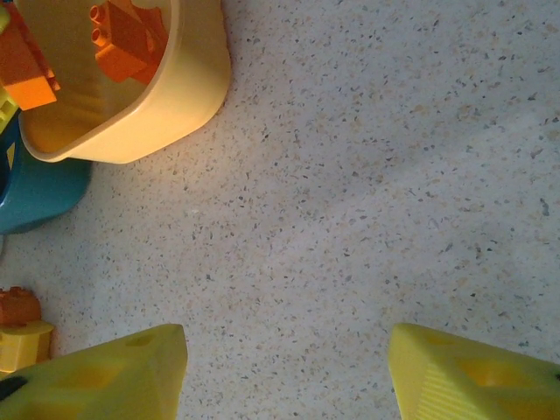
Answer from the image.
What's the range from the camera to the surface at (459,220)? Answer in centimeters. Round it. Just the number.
16
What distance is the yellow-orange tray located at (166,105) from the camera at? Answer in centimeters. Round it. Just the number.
19
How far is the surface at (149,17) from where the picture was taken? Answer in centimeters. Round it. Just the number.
24
